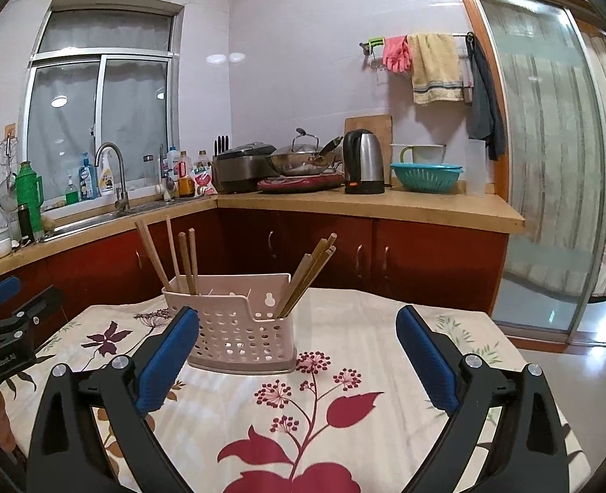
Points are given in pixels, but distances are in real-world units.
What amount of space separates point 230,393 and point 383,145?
1133mm

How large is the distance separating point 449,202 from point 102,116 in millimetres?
1890

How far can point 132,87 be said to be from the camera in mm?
1159

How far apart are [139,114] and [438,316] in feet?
6.291

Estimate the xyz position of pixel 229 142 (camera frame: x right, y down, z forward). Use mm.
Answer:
(-548, -779, 1708)

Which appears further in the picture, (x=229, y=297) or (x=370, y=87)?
(x=370, y=87)

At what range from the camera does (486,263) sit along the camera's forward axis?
1.683 ft

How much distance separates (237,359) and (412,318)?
0.316m

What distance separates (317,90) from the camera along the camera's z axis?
1.217 m

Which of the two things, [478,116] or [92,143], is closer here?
[478,116]

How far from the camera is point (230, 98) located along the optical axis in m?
1.618

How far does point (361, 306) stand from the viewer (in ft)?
1.811

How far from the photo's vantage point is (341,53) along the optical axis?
3.460ft

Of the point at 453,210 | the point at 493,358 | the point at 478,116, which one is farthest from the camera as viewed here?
the point at 478,116

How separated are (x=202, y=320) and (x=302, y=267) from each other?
17.4 cm

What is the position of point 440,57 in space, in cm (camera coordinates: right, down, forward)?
(59.5, -80.0, 72.0)

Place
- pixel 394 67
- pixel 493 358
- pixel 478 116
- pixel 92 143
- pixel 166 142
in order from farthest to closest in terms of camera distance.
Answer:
1. pixel 166 142
2. pixel 92 143
3. pixel 394 67
4. pixel 478 116
5. pixel 493 358

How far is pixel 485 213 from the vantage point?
48.1 centimetres

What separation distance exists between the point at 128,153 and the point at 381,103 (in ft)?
5.078

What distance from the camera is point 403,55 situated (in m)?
0.798

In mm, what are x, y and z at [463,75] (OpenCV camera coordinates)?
(701, -731, 721)

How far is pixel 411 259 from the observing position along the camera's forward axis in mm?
638
